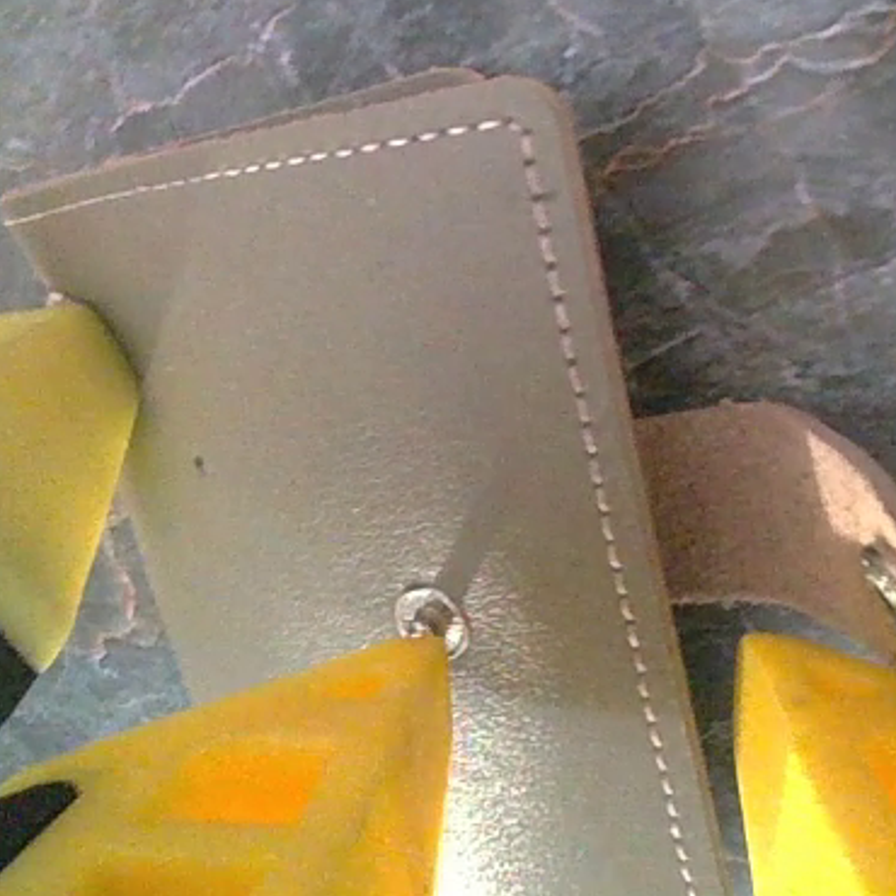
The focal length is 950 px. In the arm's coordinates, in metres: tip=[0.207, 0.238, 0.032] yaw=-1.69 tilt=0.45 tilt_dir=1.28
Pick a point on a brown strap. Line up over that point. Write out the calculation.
Brown strap: at (810, 514)
Where the gripper would land: (592, 676)
Offset right in the image ~ 0.018 m
Offset up in the image ~ 0.019 m
Image right, in the arm's axes = (cos(yaw), sin(yaw)) = (cos(-1.69), sin(-1.69)) = (-0.119, -0.993)
Image up, in the arm's axes = (-sin(yaw), cos(yaw)) = (0.993, -0.119)
Move = offset right * image right + offset up * image up = 0.018 * (-0.119, -0.993) + 0.019 * (0.993, -0.119) = (0.017, -0.020) m
Target = tip + move = (0.207, 0.238) + (0.017, -0.020) = (0.224, 0.218) m
Distance to move = sqrt(0.017**2 + (-0.020)**2) = 0.026 m
Lined up before moving (within 0.02 m)? 0.026 >= 0.02, so no
